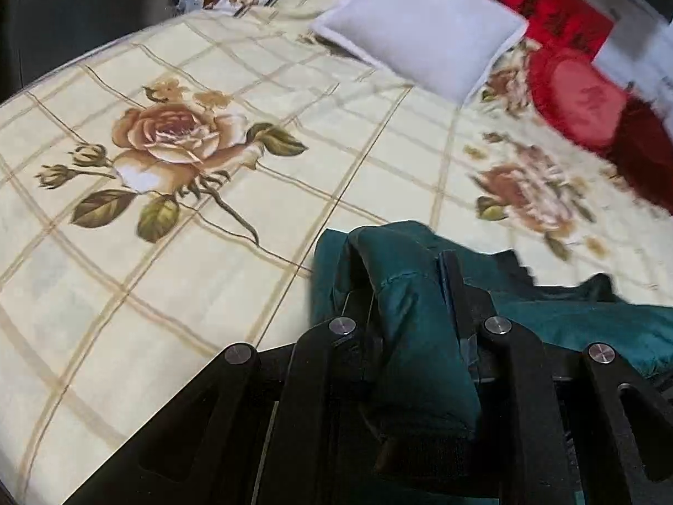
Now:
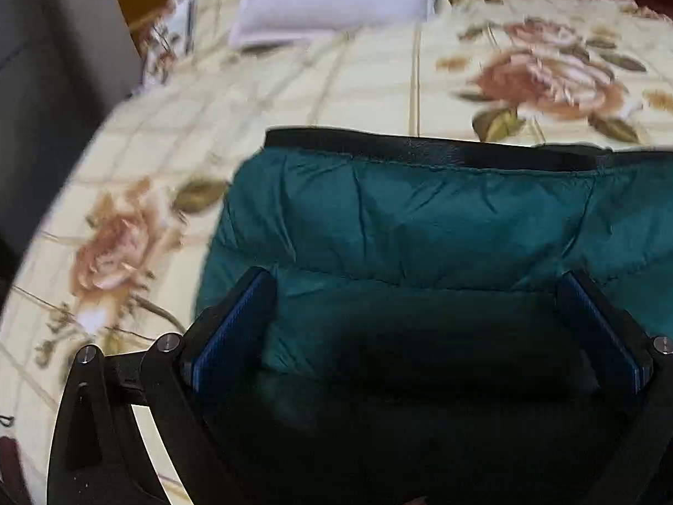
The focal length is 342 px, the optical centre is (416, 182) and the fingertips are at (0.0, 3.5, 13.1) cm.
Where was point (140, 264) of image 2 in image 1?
[207, 159]
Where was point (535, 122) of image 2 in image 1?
[512, 220]
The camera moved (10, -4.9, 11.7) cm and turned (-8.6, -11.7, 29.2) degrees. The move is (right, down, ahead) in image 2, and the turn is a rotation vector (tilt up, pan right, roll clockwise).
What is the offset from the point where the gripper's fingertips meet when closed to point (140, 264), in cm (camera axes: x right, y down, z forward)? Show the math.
Match in image 1: (207, 159)
Lens distortion: too large to triangulate
Depth ≈ 22.1 cm
Right of the camera ≈ -24.4 cm
Down from the camera ≈ 7.2 cm
Offset = (right, down, depth) - fingertips = (-24.4, 7.2, 22.1) - (0.0, 3.5, 13.1) = (-24.4, 3.7, 9.0) cm
Would closing now pinch that exact spot? no
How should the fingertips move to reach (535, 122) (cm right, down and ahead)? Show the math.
Match in image 1: (512, 220)
Lens distortion: small
With the camera's turn undone = (512, 220) rotated by (8.6, 11.7, -29.2) degrees = (585, 97)
Shift in x = 585 - 535 = 50 px
Pixels from centre = 585 - 416 = 169 px
Depth = (focal length × move right - pixels from centre × move ahead) / shift = (342 × 10 - 169 × 11.7) / 50 = (3420 - 1977.3) / 50 = 1442.7 / 50 = 28.9 cm
Right of the camera ≈ 10.6 cm
Down from the camera ≈ -5.3 cm
Offset = (right, down, depth) - fingertips = (10.6, -5.3, 28.9) - (0.0, 3.5, 13.1) = (10.6, -8.8, 15.8) cm
Would closing now pinch that exact spot? no
